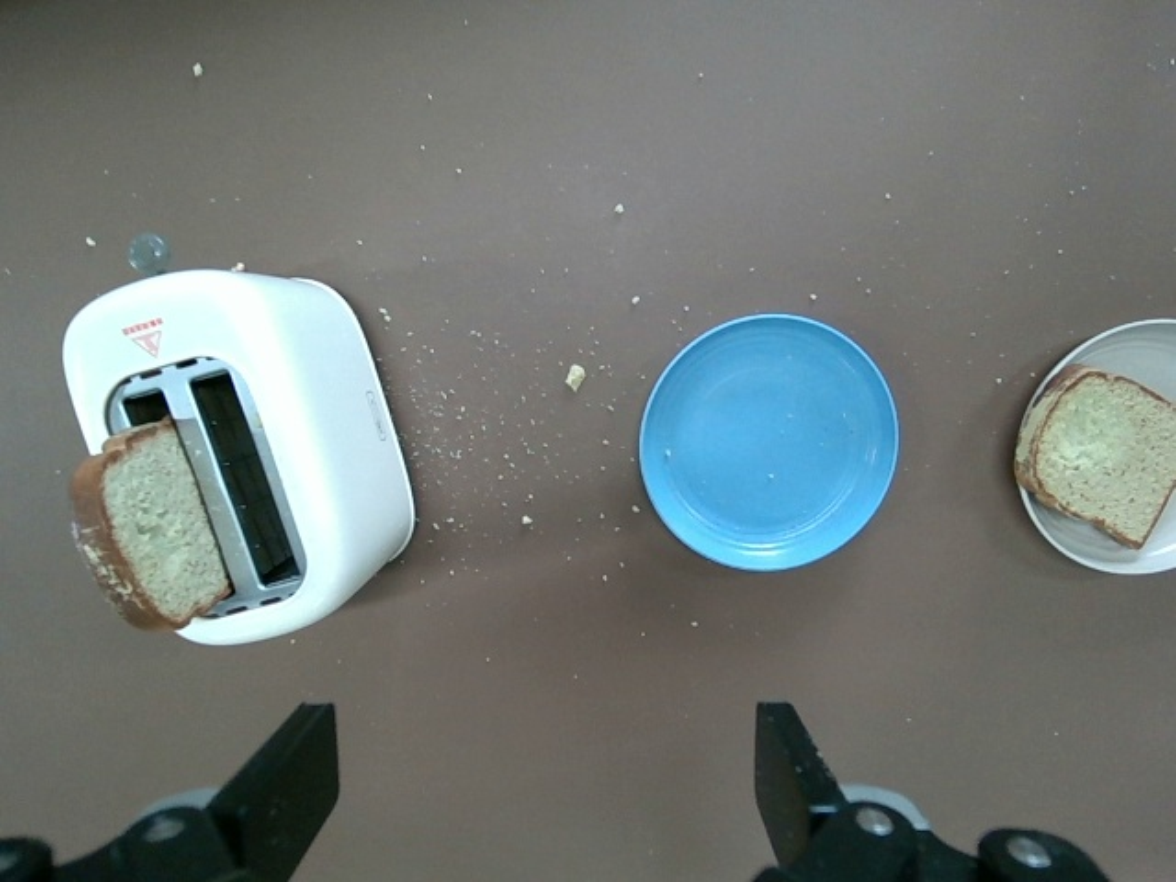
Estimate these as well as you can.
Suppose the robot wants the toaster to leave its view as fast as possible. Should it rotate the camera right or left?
right
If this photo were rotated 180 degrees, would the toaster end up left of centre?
no
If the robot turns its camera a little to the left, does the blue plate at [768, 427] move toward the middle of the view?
no
